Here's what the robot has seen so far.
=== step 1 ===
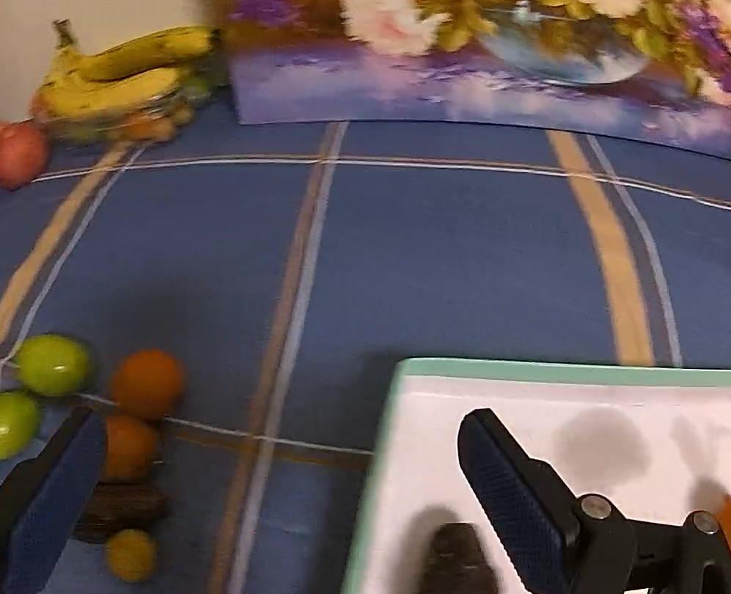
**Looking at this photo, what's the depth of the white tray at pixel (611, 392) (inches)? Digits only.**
8

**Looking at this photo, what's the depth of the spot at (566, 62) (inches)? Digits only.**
13

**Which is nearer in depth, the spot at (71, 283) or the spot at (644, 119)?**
spot at (71, 283)

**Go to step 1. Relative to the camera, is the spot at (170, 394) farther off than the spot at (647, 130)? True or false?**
False.

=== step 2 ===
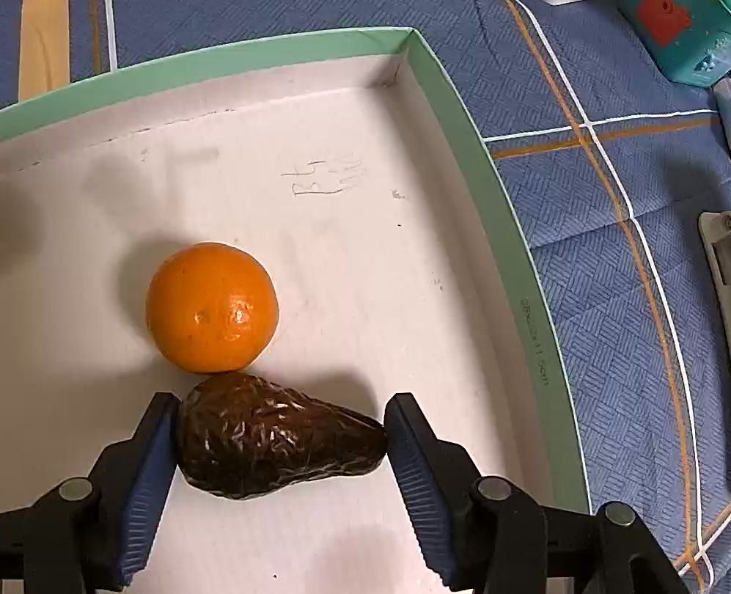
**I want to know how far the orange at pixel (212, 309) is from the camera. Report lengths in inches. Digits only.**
4

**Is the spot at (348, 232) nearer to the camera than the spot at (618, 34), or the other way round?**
spot at (348, 232)

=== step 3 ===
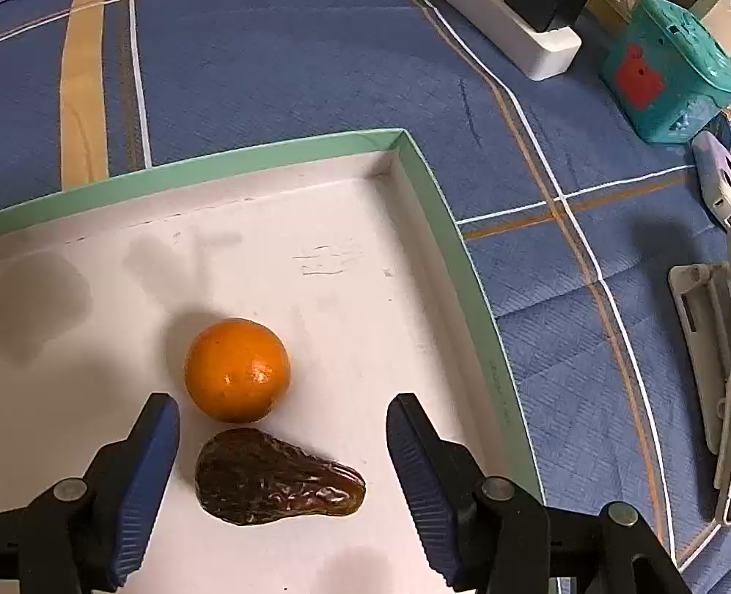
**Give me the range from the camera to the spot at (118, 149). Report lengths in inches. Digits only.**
7

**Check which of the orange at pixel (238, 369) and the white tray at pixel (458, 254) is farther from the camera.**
white tray

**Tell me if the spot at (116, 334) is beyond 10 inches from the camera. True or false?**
False.

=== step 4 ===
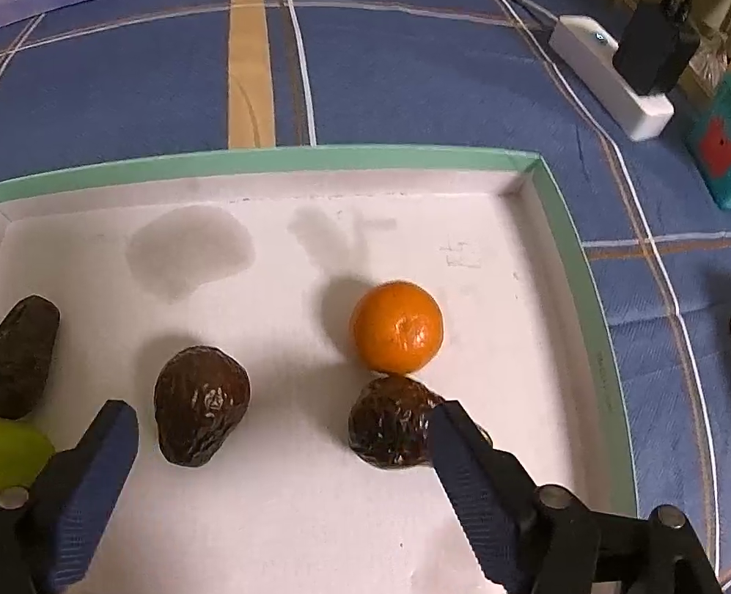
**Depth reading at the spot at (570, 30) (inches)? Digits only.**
11

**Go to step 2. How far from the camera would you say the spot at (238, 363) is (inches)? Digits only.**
4

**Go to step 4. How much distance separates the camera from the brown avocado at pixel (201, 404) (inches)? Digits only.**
5

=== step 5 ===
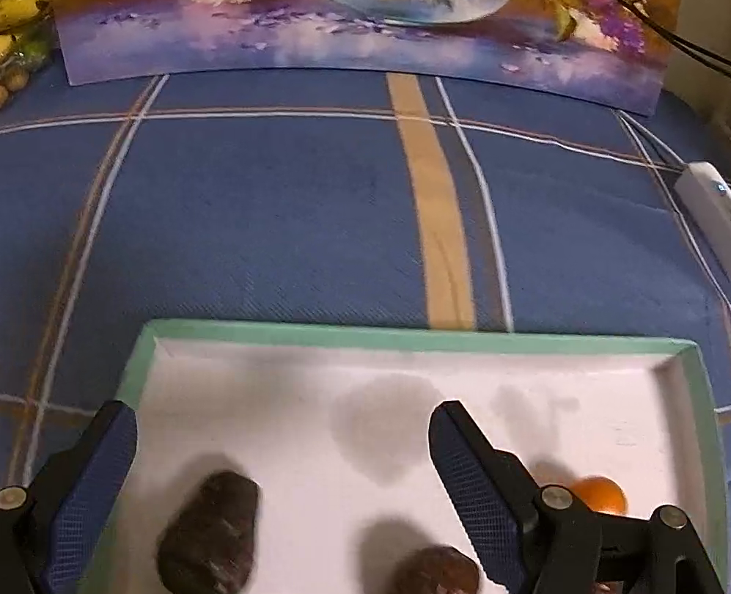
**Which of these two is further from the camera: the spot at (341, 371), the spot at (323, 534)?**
spot at (341, 371)

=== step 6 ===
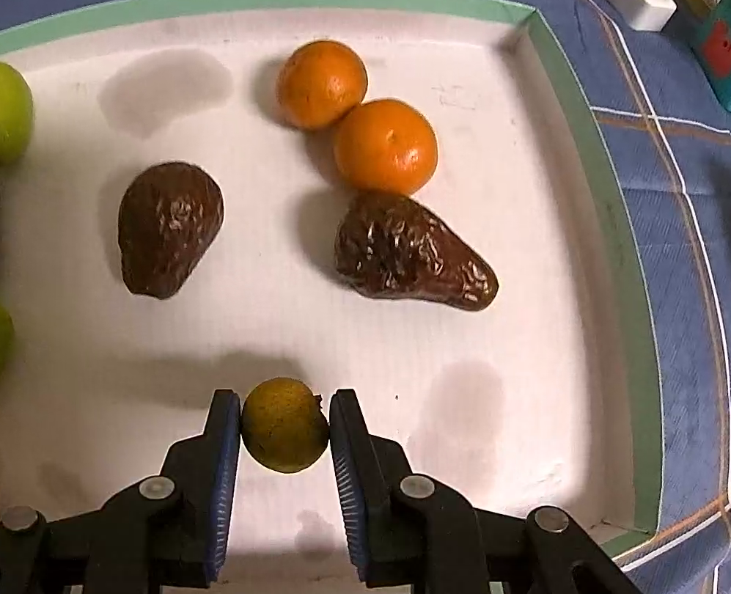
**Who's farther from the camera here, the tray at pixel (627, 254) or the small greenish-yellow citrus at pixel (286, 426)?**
tray

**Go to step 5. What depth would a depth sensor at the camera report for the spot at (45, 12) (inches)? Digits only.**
11

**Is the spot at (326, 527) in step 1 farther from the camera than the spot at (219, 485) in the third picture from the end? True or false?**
True.

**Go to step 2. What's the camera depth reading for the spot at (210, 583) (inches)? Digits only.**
4

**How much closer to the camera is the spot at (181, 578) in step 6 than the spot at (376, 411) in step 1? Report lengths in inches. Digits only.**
6

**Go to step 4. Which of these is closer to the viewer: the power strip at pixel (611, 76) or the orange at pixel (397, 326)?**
orange

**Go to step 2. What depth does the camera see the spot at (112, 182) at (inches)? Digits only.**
5

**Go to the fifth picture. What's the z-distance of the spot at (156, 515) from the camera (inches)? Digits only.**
6

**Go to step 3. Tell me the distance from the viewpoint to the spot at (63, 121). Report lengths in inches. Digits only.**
7

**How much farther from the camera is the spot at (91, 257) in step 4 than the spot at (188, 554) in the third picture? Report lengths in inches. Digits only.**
2

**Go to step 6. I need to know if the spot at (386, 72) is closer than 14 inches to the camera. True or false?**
True.

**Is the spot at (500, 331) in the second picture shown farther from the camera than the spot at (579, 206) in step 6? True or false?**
False.

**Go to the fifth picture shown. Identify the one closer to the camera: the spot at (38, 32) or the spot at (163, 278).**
spot at (163, 278)

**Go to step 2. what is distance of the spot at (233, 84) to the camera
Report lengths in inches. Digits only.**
5

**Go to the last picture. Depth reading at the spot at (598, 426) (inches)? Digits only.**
6

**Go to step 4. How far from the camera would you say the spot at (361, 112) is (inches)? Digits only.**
9

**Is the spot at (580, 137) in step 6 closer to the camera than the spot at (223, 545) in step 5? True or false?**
False.

